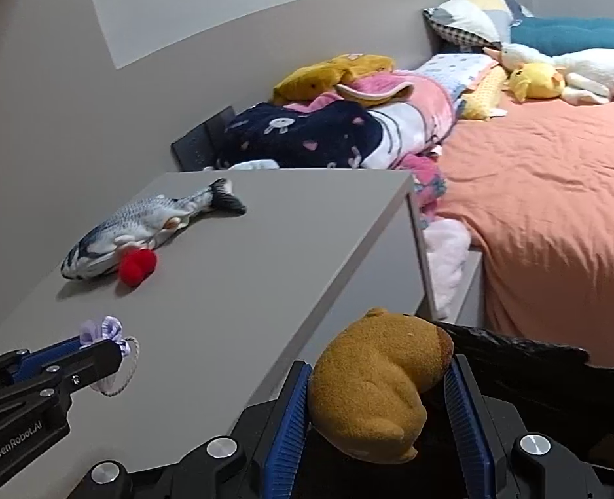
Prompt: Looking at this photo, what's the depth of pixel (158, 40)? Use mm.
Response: ~649 millimetres

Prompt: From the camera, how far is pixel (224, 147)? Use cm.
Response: ~75.5 centimetres

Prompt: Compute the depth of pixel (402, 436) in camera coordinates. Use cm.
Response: ~9.7 centimetres

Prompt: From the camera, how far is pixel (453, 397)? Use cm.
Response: ~9.8 centimetres

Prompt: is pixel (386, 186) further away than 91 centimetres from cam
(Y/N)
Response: N

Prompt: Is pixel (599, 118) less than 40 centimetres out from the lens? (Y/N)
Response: N

